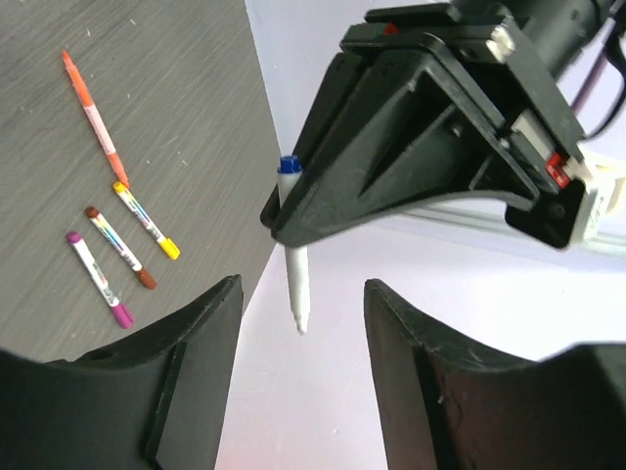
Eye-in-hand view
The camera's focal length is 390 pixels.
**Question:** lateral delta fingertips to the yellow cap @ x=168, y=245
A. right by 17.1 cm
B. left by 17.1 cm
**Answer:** B

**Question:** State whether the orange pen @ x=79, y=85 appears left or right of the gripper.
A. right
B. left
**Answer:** B

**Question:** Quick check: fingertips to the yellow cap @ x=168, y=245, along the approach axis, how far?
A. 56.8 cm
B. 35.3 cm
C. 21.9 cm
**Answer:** C

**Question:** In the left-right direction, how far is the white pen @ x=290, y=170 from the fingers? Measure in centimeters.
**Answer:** Left by 0.5 cm

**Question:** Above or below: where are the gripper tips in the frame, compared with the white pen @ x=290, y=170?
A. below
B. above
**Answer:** A

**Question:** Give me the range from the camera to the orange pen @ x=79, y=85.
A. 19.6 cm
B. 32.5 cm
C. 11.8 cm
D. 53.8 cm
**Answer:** B

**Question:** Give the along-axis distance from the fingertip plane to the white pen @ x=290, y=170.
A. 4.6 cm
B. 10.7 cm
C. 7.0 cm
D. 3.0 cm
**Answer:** D

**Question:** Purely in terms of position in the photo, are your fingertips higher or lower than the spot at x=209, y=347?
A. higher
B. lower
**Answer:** A

